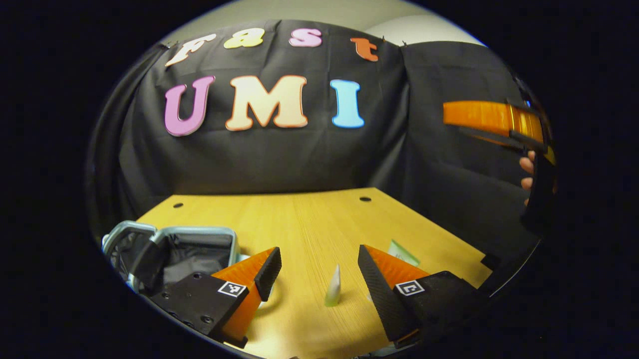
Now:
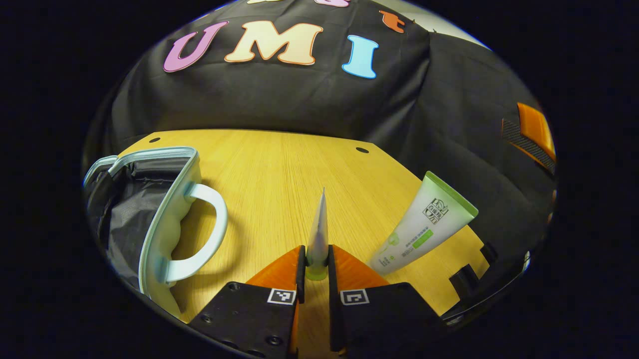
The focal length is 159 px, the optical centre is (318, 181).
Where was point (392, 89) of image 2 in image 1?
[381, 132]
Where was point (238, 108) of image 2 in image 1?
[250, 175]
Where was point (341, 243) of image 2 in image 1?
[351, 285]
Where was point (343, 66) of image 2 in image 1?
[333, 119]
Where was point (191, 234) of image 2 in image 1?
hidden
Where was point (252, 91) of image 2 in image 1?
[259, 159]
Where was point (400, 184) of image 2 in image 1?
[401, 226]
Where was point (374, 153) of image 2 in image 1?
[376, 200]
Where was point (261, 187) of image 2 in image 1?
[287, 251]
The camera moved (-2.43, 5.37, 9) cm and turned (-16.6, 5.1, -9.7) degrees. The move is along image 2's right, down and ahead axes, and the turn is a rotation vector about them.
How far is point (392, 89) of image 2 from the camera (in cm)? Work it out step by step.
Match in image 1: (381, 132)
Lens distortion: too large to triangulate
Depth by eye: about 57.1 cm
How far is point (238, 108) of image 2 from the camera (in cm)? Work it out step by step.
Match in image 1: (250, 175)
Lens distortion: too large to triangulate
Depth by eye: about 51.0 cm
